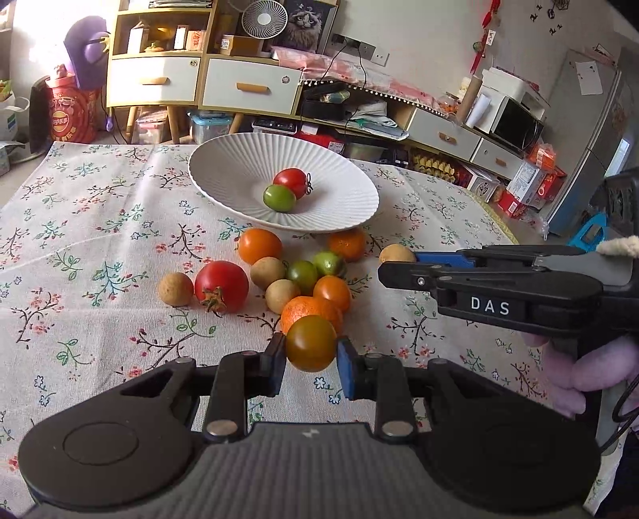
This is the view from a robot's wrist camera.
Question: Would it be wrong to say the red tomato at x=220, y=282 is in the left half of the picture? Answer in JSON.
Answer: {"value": "no"}

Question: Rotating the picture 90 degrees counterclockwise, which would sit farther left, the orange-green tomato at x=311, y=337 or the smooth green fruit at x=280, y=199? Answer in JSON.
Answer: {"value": "the smooth green fruit"}

